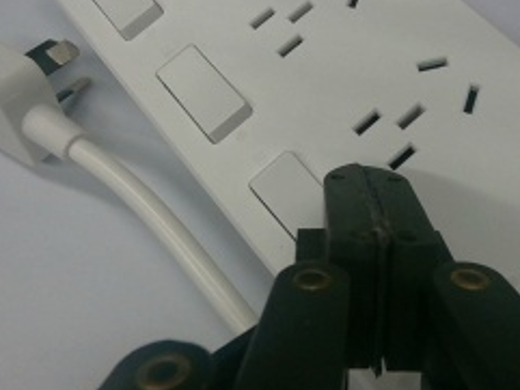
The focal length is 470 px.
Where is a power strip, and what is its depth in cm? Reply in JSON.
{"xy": [300, 59], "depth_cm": 12.7}
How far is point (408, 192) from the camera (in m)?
0.09
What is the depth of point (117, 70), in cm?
13.4
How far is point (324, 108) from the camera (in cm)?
12.2
